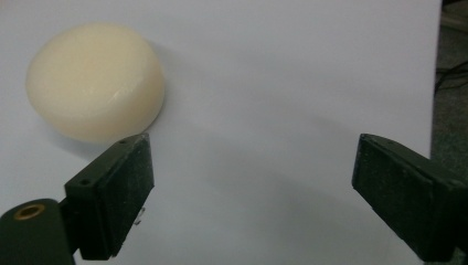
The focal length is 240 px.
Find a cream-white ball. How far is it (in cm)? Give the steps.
Position in the image: (95, 80)
Edges: (32, 105), (158, 62)
Apparent size = sqrt((158 - 32)^2 + (105 - 62)^2) = 133 px
Actual size ≈ 6.4 cm
Distance from the camera = focal length * actual size / apparent size = 240 * 6.4 / 133 = 11.5 cm
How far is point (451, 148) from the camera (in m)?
0.79
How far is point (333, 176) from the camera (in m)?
0.14
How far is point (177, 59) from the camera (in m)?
0.17
